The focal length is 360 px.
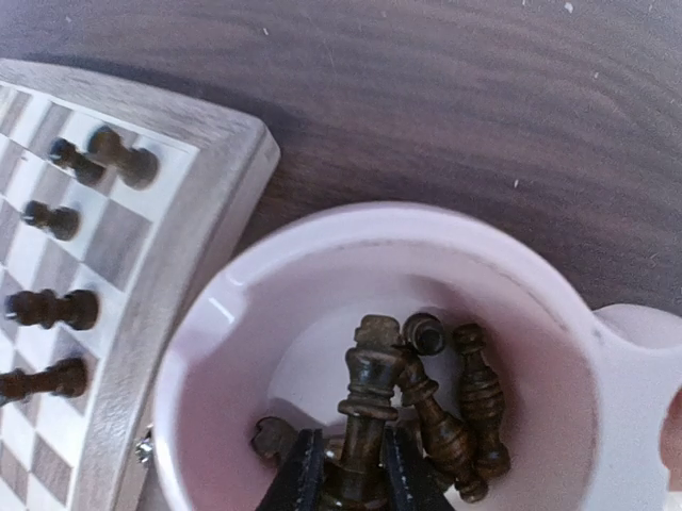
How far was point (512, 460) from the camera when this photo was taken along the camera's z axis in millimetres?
108

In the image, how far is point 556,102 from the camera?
0.147 m

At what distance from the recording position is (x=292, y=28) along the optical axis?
16.6 centimetres

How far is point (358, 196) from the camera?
0.146 meters

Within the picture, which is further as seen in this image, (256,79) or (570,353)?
(256,79)

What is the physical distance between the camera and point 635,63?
147 mm

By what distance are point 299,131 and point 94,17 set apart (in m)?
0.222

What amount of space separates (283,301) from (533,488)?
0.345 ft

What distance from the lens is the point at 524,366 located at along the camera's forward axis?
107mm

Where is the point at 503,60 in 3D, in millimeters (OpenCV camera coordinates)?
(79, -97, 153)

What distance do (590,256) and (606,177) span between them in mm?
41

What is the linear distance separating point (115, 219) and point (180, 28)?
0.435 feet

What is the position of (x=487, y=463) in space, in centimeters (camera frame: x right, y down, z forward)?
(5.1, 7.6, 10.8)

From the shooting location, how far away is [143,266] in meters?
0.124

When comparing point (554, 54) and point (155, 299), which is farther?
point (554, 54)

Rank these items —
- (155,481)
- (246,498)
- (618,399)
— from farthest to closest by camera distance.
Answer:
(155,481)
(246,498)
(618,399)

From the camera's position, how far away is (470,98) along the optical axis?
0.493ft
